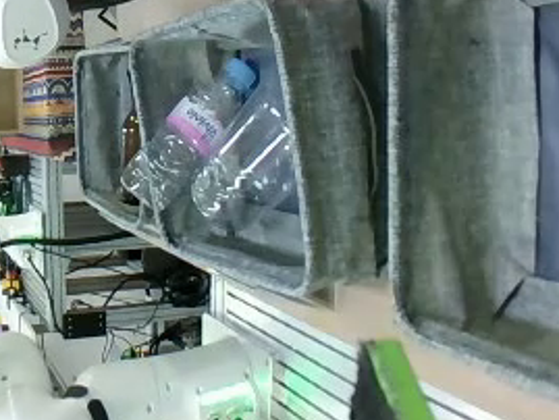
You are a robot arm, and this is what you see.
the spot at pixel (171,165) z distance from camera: 76.5 centimetres
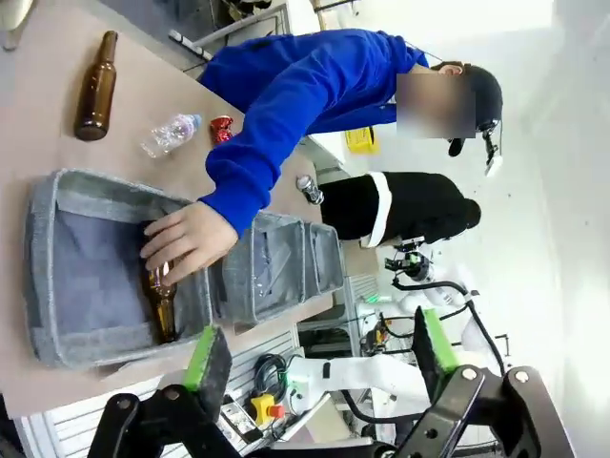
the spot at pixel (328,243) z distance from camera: 126.5 centimetres
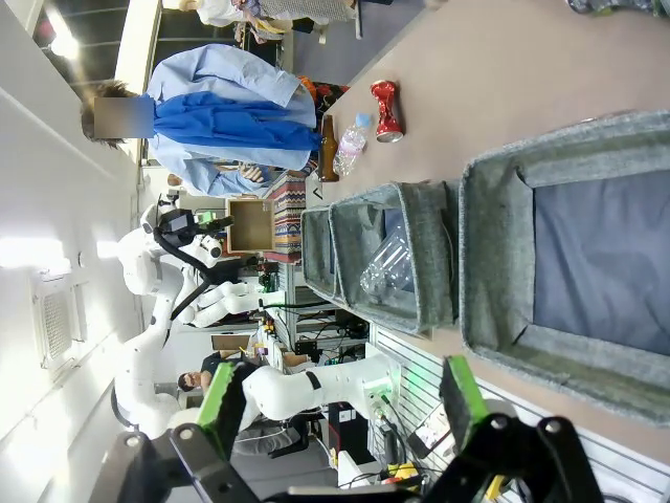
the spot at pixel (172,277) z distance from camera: 94.2 centimetres
